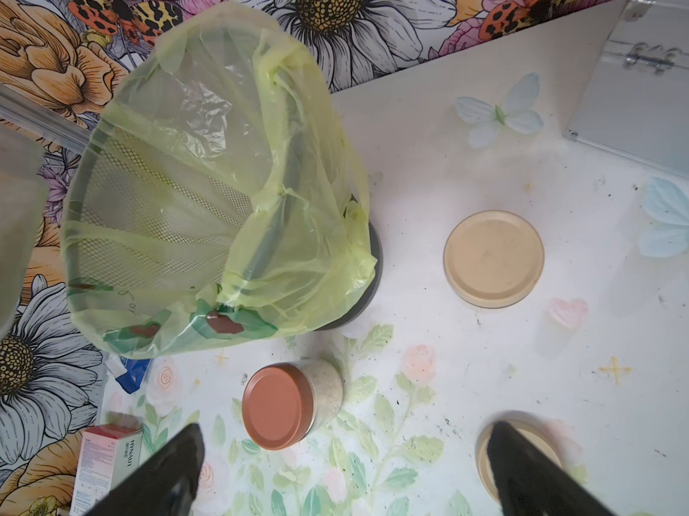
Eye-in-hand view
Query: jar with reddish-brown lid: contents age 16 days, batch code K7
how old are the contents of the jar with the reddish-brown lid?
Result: 16 days
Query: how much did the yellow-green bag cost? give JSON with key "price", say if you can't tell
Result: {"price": "can't tell from the photo"}
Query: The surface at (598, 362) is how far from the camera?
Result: around 11.9 inches
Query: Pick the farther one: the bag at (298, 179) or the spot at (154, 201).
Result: the spot at (154, 201)
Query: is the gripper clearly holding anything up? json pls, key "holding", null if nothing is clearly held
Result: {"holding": null}
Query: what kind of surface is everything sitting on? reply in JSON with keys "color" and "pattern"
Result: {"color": "white", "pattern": "flowers, leaves and butterflies"}
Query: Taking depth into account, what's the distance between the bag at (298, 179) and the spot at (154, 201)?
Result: around 9.4 inches
